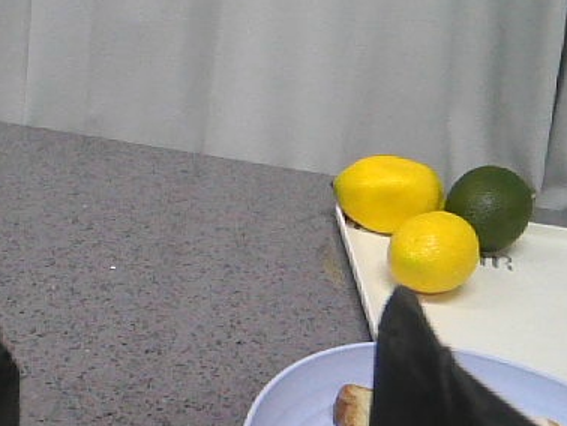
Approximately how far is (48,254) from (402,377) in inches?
16.69

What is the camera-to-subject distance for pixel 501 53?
28.58 inches

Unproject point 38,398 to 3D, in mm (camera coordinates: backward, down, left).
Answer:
(-354, 91, 121)

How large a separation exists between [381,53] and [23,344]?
18.27 inches

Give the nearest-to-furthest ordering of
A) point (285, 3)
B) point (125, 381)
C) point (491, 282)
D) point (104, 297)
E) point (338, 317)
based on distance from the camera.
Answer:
point (125, 381), point (104, 297), point (338, 317), point (491, 282), point (285, 3)

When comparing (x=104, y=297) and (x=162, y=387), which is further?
(x=104, y=297)

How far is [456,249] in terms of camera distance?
517mm

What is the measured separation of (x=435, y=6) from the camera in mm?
706

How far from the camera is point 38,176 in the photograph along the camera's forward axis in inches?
24.27

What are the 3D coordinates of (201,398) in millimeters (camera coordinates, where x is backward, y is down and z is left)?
(-380, 96, 42)

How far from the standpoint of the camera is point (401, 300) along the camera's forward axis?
115 millimetres

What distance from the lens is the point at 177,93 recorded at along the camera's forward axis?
727 millimetres

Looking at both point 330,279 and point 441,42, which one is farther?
point 441,42

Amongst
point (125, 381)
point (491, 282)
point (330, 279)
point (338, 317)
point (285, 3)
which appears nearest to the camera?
point (125, 381)

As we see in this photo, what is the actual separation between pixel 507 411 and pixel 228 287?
41.2cm

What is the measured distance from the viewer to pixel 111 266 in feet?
1.617

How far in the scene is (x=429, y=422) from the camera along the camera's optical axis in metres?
0.098

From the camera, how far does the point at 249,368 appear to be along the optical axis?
41.4 centimetres

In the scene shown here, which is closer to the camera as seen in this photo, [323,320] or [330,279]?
[323,320]

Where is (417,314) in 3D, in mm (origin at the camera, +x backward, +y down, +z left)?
(-108, 15, -19)

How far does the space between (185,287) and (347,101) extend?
1.073 feet

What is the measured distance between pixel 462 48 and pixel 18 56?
42.9cm

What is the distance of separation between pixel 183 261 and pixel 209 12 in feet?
0.950
